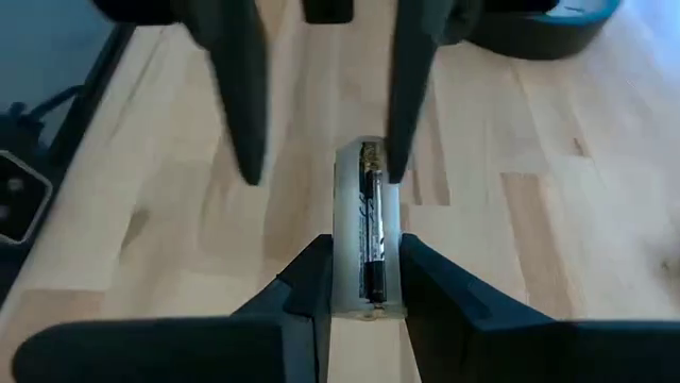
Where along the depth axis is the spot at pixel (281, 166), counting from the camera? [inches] Approx. 10.0 in.
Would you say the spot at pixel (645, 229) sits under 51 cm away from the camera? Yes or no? Yes.
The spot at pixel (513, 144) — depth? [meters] Approx. 0.285 m.
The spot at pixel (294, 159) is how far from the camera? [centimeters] Approx. 25.9 cm.
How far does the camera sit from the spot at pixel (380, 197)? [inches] Approx. 4.1 in.
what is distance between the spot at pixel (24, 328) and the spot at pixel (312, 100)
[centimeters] Approx. 23.6 cm.
